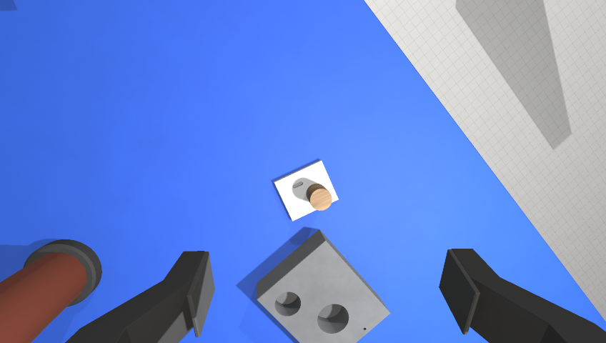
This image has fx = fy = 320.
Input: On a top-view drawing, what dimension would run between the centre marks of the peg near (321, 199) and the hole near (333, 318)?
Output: about 0.174m
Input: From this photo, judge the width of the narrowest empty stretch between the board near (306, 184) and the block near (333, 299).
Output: about 0.032m
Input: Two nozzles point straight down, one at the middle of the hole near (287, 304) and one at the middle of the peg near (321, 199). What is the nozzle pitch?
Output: about 0.153m
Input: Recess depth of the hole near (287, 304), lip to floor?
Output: about 0.030m
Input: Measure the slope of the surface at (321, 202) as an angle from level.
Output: about 0°
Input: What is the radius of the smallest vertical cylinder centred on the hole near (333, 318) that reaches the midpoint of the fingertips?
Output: about 0.227m
